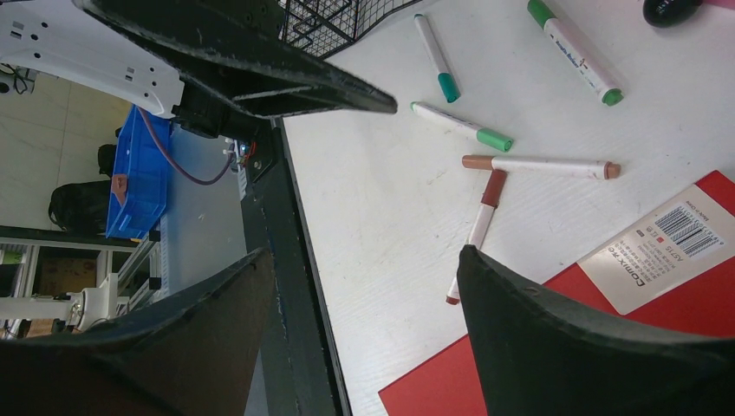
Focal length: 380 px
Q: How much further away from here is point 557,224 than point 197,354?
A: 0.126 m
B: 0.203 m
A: B
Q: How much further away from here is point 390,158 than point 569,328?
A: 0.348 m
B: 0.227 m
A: A
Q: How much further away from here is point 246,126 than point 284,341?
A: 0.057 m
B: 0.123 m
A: B
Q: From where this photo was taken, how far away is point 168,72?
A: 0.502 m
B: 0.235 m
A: A
